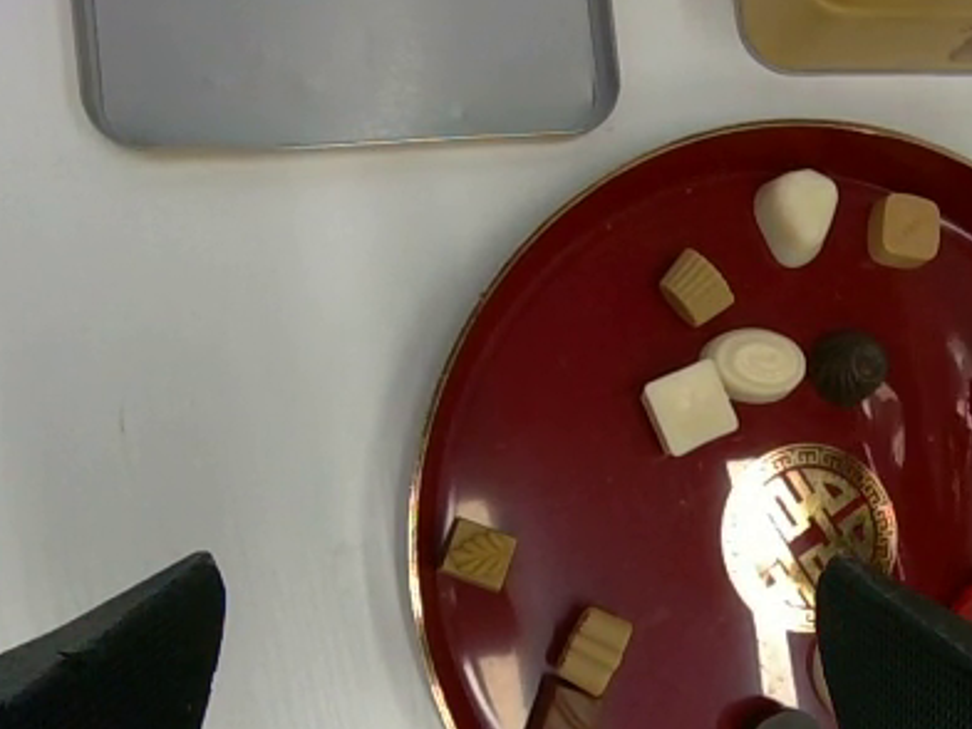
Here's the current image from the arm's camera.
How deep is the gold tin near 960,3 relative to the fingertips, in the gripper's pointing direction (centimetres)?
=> 25.3 cm more.
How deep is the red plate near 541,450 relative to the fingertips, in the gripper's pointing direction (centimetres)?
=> 14.4 cm more.
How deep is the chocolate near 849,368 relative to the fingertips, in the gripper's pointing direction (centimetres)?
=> 17.5 cm more.
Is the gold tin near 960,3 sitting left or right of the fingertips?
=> Right.
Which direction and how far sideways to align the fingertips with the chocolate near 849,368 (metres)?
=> Around 0.119 m to the right.
